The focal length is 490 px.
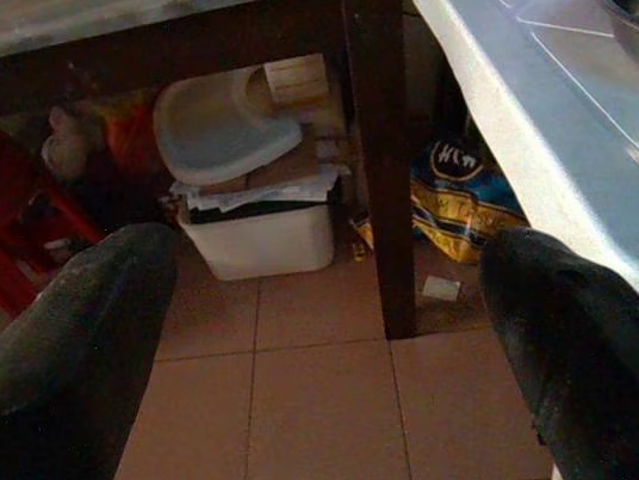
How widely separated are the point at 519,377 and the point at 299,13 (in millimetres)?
472

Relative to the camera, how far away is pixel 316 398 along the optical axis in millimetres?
884

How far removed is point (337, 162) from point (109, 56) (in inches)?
20.03

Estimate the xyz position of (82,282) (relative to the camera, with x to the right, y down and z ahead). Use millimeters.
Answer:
(-35, 6, 70)

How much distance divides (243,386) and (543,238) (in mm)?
894

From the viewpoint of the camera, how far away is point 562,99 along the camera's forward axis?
0.220 meters

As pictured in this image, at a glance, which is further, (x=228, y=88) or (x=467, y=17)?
(x=228, y=88)

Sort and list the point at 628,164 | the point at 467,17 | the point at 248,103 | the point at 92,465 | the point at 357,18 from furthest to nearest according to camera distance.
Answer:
1. the point at 248,103
2. the point at 357,18
3. the point at 467,17
4. the point at 628,164
5. the point at 92,465

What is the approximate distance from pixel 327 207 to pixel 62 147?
64.5 cm

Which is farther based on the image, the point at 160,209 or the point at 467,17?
the point at 160,209

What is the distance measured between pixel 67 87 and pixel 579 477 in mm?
608

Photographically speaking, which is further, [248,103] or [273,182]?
[248,103]

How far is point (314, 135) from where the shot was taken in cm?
100.5

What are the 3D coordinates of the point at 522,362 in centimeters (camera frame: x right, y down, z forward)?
(3.5, 2.1, 8.6)

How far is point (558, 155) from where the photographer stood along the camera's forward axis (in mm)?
197

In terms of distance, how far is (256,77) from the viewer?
115.7 centimetres

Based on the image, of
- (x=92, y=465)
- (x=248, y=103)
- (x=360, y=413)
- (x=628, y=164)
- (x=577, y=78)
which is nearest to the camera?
(x=92, y=465)

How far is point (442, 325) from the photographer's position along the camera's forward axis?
0.938 m

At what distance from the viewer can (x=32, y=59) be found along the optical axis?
0.508 metres

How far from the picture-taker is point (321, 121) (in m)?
1.014

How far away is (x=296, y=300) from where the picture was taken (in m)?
1.032

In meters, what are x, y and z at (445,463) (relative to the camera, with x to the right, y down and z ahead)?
(0.197, 0.352, 0.782)

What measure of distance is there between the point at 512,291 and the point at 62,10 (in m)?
0.573
